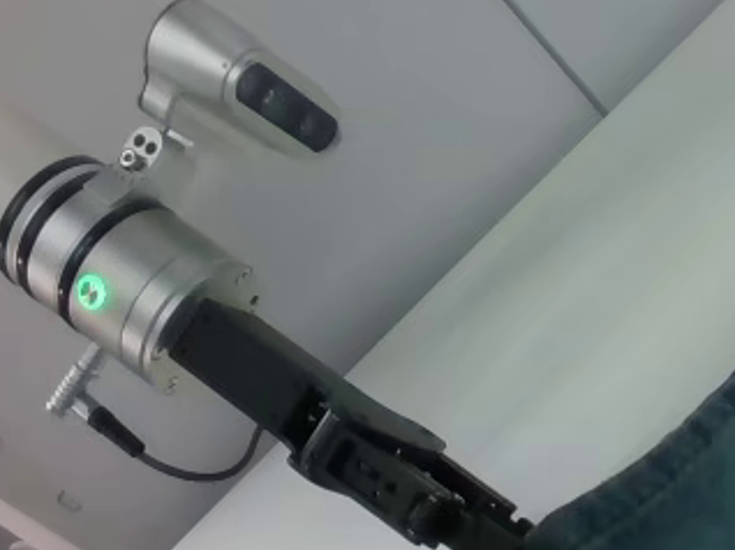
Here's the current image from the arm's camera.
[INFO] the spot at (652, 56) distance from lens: 0.872 m.
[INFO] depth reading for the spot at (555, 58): 0.860 m.
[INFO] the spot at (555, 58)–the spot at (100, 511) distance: 0.387 m.
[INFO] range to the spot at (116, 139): 0.813 m.
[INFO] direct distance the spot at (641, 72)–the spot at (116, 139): 0.324 m.
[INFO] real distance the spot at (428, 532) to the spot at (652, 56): 0.480 m.
